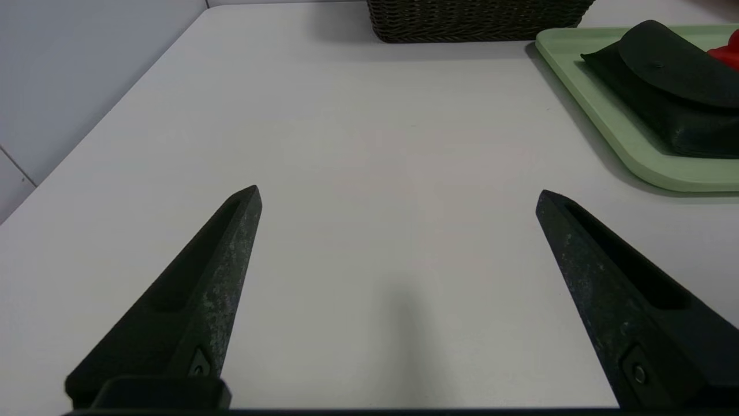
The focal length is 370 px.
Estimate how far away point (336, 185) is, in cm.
25.9
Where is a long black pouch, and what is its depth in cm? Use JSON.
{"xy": [671, 81], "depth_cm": 28.5}
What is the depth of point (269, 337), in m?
0.182
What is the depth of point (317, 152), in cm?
28.8
